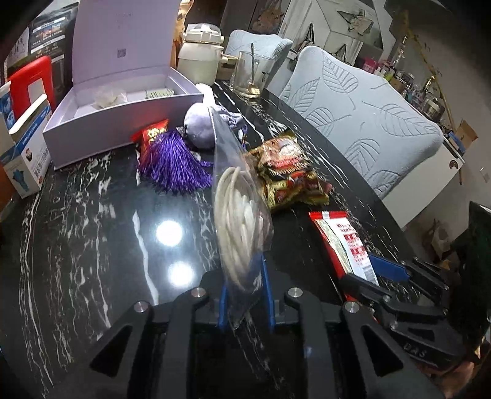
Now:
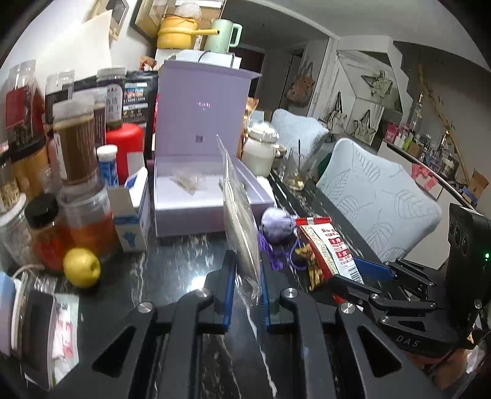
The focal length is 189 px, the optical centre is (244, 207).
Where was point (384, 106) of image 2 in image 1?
[363, 41]
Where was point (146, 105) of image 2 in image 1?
[63, 36]
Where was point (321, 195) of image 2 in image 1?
[284, 105]
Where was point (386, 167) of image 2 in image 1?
[366, 78]
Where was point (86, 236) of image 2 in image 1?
out of view
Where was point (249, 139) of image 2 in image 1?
[184, 44]
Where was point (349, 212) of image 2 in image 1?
[322, 125]
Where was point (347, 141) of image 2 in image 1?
[315, 49]
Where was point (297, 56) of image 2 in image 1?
out of view
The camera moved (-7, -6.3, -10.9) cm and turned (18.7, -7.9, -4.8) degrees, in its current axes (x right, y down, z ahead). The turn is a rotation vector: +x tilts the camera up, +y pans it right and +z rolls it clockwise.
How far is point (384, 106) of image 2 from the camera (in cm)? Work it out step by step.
Match in image 1: (363, 41)
Lens distortion: too large to triangulate
Estimated depth ≈ 187.1 cm
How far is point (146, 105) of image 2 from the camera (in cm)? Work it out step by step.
Match in image 1: (63, 36)
Lens distortion: too large to triangulate
Estimated depth ≈ 35.2 cm
